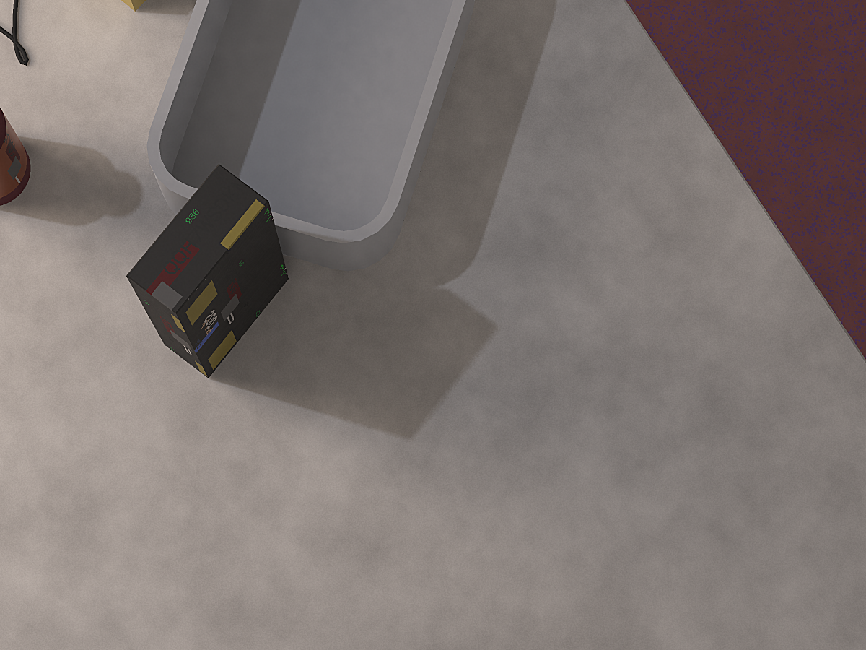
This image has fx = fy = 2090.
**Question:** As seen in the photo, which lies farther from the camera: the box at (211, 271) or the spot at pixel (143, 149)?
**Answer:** the spot at pixel (143, 149)

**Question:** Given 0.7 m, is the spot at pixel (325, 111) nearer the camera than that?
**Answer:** no

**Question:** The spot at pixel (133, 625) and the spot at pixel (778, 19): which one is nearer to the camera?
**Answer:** the spot at pixel (133, 625)

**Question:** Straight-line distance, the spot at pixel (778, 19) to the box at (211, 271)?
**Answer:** ~1.37 m

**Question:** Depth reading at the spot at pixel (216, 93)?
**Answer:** ~1.44 m

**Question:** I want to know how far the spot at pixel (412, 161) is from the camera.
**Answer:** ~1.35 m

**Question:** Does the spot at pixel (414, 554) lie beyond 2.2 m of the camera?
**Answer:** no

